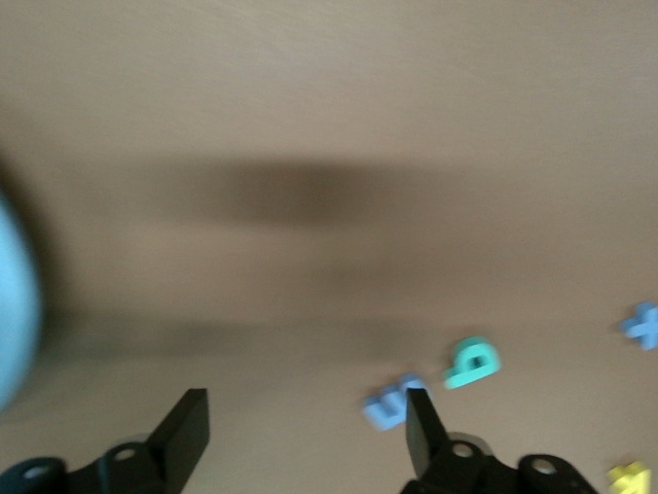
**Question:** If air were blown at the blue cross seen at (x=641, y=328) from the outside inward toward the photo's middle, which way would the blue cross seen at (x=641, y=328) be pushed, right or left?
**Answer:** Left

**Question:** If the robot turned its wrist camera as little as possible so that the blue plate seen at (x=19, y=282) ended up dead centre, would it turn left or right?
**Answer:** Left

